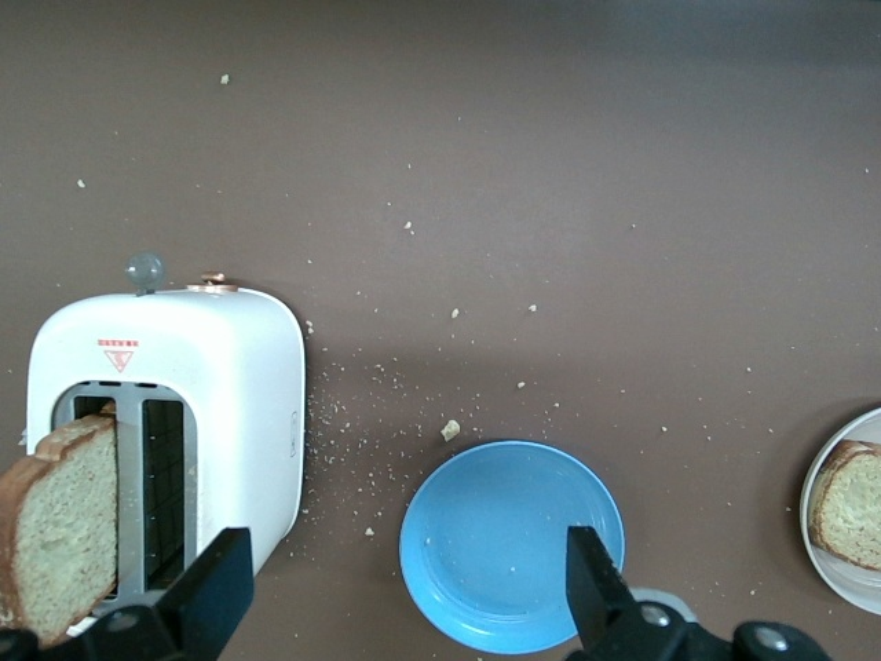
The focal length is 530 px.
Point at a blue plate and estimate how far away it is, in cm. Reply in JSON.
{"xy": [508, 543], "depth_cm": 48.5}
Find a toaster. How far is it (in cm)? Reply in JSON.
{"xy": [207, 398], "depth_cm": 31.5}
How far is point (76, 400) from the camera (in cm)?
32.1
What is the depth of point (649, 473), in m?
0.483
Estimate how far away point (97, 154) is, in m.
0.455
